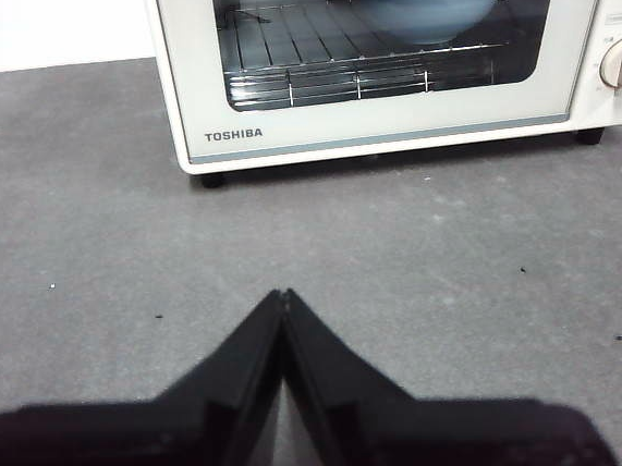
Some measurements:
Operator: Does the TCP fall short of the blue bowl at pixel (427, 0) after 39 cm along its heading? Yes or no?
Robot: No.
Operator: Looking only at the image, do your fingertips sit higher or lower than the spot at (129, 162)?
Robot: Lower.
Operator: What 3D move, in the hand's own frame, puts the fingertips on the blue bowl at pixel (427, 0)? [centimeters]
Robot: Right: 9.3 cm, then up: 8.3 cm, then forward: 24.1 cm.
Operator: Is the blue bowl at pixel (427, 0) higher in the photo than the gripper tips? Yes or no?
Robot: Yes.
